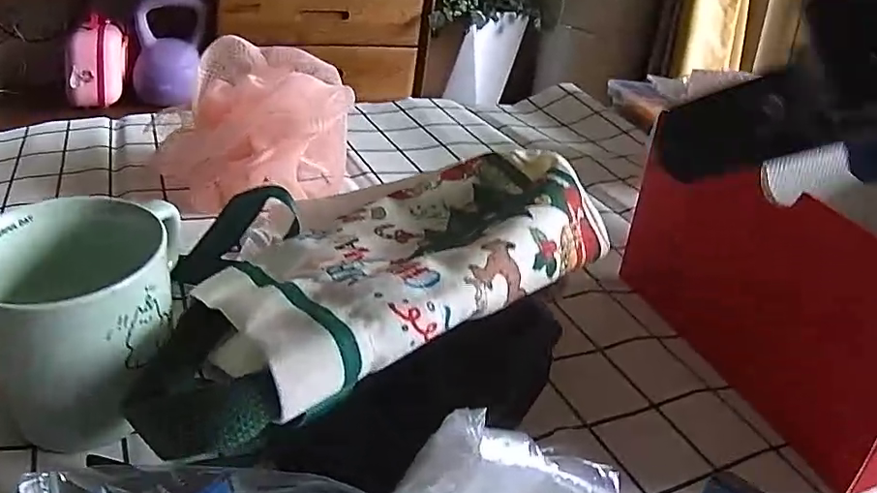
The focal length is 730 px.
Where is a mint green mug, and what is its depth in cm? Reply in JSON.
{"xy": [66, 321], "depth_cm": 20.2}
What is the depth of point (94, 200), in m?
0.264
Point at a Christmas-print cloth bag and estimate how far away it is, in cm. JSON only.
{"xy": [419, 262], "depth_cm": 24.9}
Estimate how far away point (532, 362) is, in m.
0.269
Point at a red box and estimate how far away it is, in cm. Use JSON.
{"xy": [816, 321], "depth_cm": 28.8}
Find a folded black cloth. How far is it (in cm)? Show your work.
Position in the image: (438, 398)
Endpoints: (298, 472), (558, 342)
Size in the image = √((558 − 298)² + (472 − 342)²) = 291 px
Actual size ≈ 10.8 cm
Depth = focal length × actual size ÷ size in the image = 730 × 10.8 ÷ 291 = 27.1 cm
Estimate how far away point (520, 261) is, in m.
0.257
